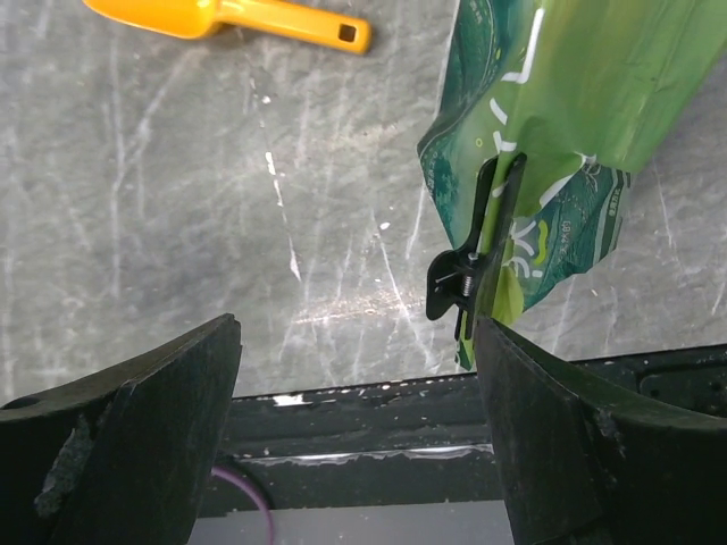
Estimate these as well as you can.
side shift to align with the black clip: Right by 4 cm
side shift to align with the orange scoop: Left by 14 cm
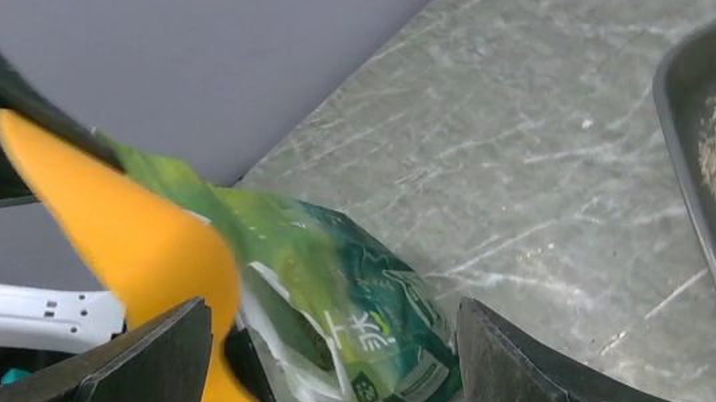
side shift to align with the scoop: Left by 6 cm
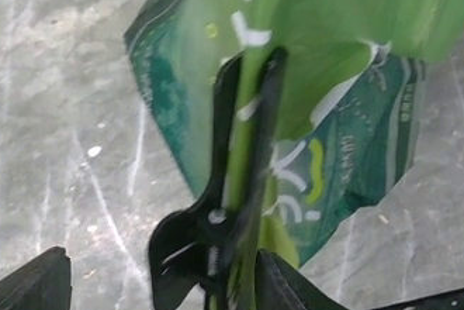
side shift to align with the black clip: Right by 1 cm
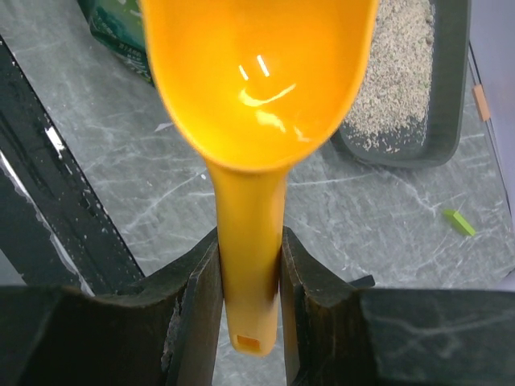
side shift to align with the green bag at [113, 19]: Left by 13 cm
